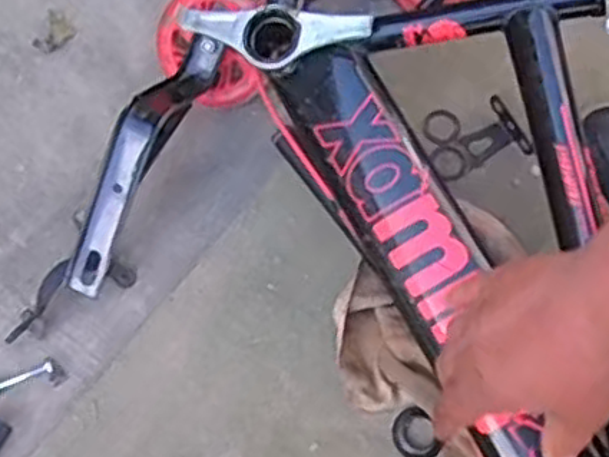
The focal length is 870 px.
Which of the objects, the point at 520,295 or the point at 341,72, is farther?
the point at 341,72

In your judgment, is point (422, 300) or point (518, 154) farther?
point (518, 154)

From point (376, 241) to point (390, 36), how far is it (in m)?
0.166

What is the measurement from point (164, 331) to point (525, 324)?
383 millimetres

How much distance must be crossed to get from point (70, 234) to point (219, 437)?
0.219 meters

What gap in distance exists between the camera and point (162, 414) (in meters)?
0.719

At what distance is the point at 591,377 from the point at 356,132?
0.328 m

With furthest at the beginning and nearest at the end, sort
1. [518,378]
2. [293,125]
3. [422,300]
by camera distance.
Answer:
[293,125] > [422,300] > [518,378]

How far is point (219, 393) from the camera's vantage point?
0.726 m

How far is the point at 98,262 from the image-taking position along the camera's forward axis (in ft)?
2.396

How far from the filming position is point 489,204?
781 millimetres

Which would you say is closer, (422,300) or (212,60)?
(422,300)

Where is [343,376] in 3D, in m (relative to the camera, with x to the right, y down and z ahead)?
(0.032, 0.122, 0.715)

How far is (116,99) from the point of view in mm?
793

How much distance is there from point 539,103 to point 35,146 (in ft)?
1.439

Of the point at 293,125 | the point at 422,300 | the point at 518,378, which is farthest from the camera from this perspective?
the point at 293,125

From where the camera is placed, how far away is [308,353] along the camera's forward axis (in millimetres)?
734

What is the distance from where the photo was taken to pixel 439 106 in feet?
2.652

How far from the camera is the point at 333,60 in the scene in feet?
2.266

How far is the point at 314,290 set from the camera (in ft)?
2.456

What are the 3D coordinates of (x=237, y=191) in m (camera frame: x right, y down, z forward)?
(-0.060, -0.033, 0.777)

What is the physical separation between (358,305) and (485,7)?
0.258 metres

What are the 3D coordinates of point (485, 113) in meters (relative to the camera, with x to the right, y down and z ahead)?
(0.166, -0.105, 0.794)
